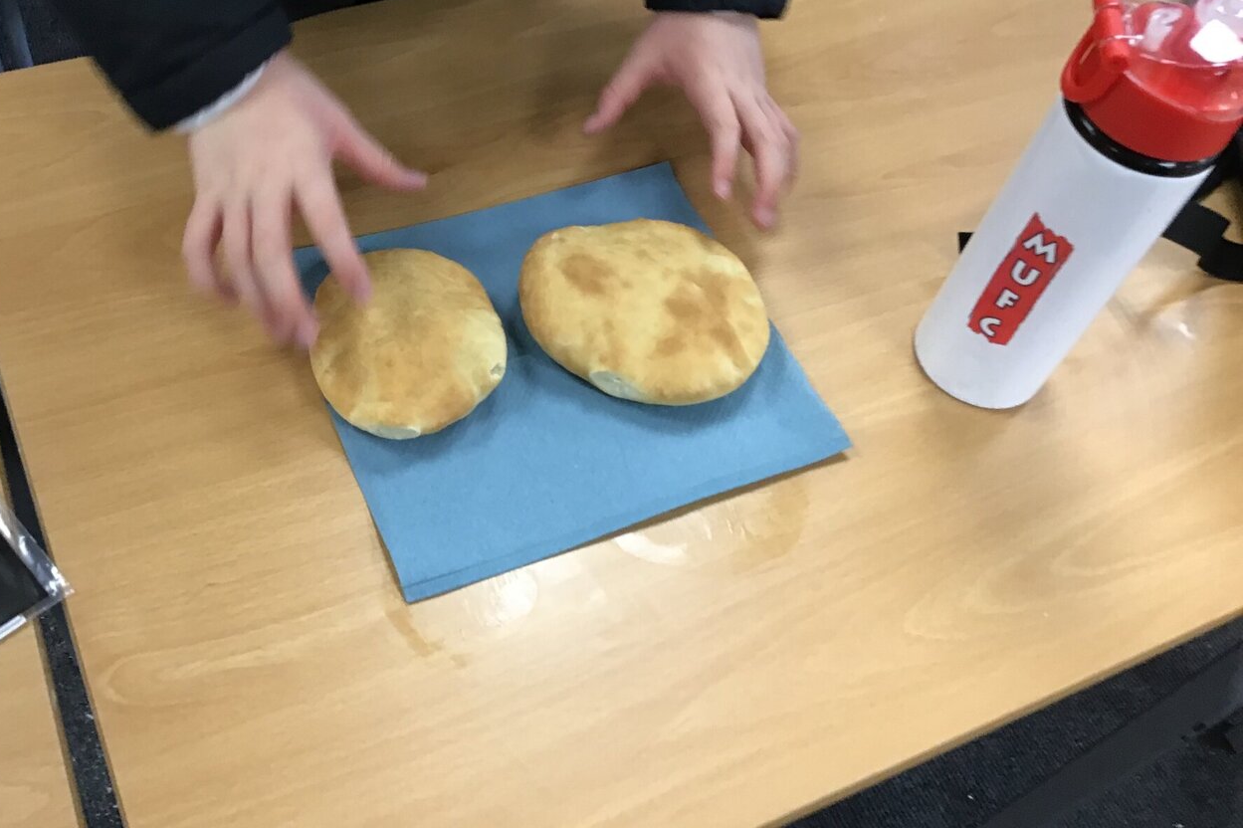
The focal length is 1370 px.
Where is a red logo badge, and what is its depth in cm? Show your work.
Position in the image: (1020, 282)
Endpoints: (984, 335), (1053, 231)
Size in the image = sqrt((1053 - 984)^2 + (335 - 231)^2) = 125 px
Actual size ≈ 5.7 cm
Depth = focal length * actual size / size in the image = 1370 * 5.7 / 125 = 62.5 cm
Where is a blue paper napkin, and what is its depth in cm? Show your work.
Position in the image: (564, 421)
Endpoints: (357, 482), (787, 352)
Size in the image = sqrt((787 - 357)^2 + (482 - 352)^2) = 449 px
Actual size ≈ 21.4 cm
Depth = focal length * actual size / size in the image = 1370 * 21.4 / 449 = 65.3 cm
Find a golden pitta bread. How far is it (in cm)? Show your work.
Position in the image: (646, 310)
Endpoints: (522, 272), (766, 343)
Size in the image = sqrt((766 - 522)^2 + (343 - 272)^2) = 254 px
Actual size ≈ 12.4 cm
Depth = focal length * actual size / size in the image = 1370 * 12.4 / 254 = 66.9 cm
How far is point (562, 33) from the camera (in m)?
0.809
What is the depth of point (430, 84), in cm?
77.8
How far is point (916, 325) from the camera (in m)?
0.710
